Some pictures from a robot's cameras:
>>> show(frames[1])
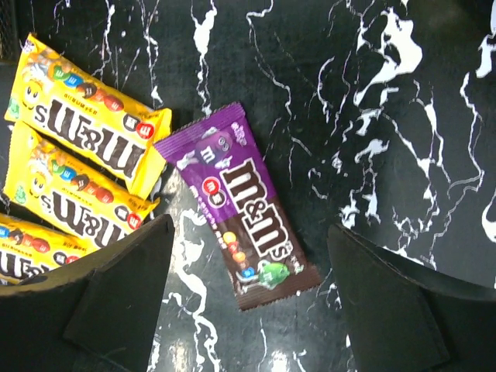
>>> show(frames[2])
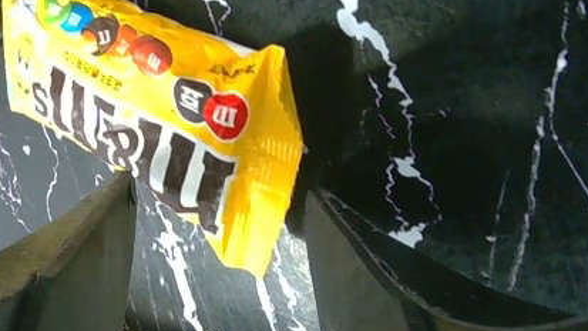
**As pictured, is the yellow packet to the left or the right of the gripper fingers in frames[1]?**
left

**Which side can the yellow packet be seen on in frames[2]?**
left

